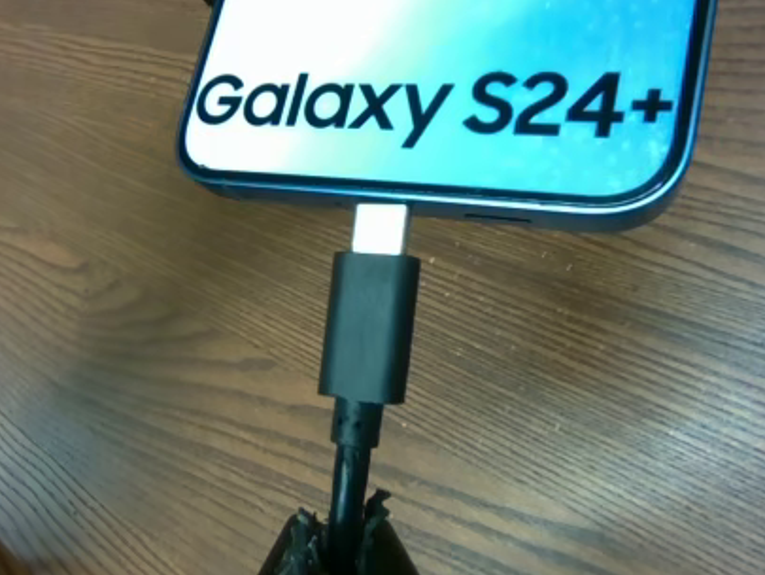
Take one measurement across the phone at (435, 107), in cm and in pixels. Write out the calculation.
Physical size: about 7.2 cm
Opposite edges: (186, 107), (699, 107)
Size in pixels = 699 - 186 = 513 px
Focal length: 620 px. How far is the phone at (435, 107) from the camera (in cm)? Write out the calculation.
Depth = focal length * physical size / size in pixels = 620 * 7.2 / 513 = 8.7 cm
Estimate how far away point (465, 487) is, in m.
0.264
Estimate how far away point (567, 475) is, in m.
0.246
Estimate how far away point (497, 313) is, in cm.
27.8
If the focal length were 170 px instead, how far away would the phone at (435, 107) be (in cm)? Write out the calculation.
Depth = focal length * physical size / size in pixels = 170 * 7.2 / 513 = 2.4 cm
